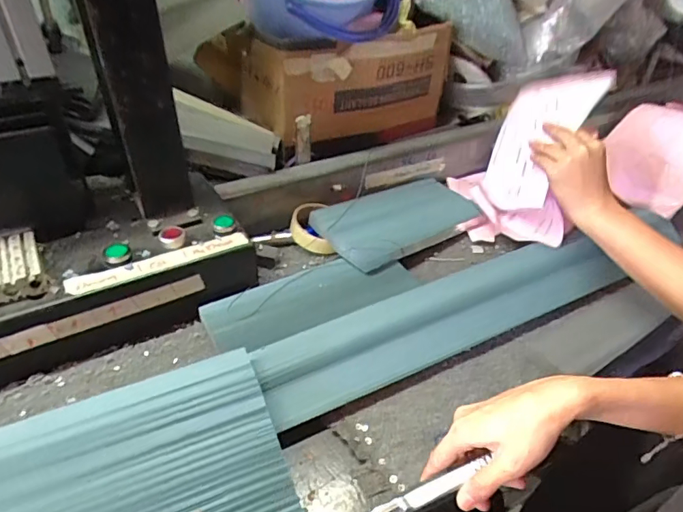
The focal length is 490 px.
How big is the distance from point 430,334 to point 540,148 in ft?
0.894

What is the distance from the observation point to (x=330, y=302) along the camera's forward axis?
0.600 meters

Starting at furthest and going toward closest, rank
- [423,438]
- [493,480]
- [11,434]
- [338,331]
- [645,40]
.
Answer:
[645,40] → [338,331] → [423,438] → [11,434] → [493,480]

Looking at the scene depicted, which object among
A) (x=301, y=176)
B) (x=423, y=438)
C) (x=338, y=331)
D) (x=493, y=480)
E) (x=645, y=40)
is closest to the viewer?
(x=493, y=480)

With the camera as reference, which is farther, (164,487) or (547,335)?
(547,335)

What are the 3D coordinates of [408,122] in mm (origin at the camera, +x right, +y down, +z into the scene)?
(117, -232, 850)

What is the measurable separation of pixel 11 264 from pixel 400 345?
40.5 cm

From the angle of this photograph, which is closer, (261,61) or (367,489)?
(367,489)

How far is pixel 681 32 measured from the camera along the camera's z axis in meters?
1.011

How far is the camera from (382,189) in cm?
78.2

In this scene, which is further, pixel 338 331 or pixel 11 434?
pixel 338 331

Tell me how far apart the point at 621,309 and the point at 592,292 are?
3.9 cm

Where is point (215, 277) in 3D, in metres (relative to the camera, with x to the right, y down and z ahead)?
(-0.147, 0.026, 0.576)

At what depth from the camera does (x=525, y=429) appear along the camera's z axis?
0.363 metres

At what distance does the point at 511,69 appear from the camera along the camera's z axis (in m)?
0.842

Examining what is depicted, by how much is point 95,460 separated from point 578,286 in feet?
1.825

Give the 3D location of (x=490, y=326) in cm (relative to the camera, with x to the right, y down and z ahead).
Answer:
(17.4, 8.3, 56.7)

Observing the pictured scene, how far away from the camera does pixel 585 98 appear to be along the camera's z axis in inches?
25.86

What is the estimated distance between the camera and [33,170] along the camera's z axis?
551 millimetres

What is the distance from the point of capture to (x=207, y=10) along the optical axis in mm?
837

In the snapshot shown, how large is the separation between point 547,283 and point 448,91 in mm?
437

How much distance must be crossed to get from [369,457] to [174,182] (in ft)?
1.239

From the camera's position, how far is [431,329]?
545 millimetres
